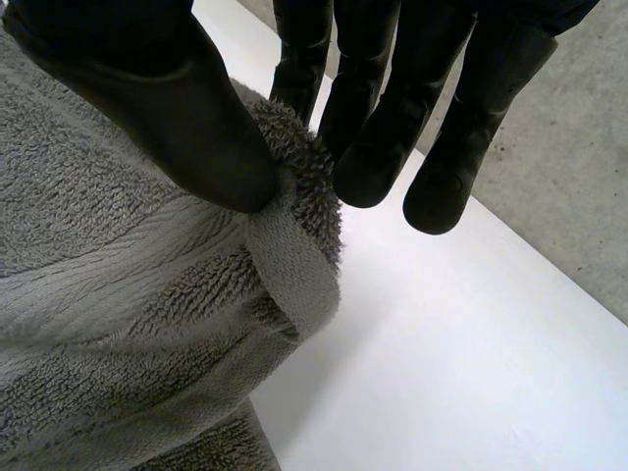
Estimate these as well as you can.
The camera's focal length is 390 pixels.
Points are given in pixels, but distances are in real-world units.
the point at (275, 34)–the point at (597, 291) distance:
26 in
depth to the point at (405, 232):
17 in
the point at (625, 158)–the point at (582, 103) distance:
3 in
